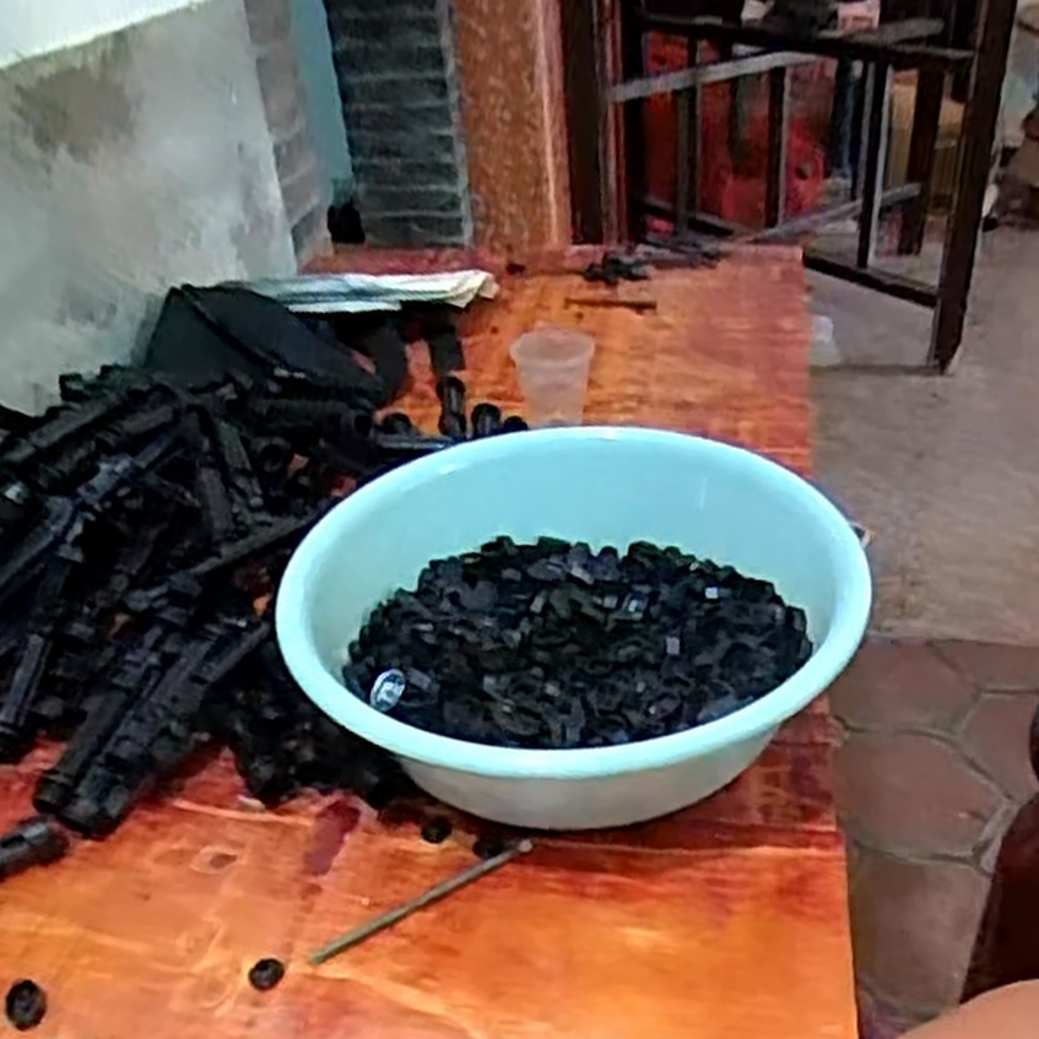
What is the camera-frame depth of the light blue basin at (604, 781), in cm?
59.1
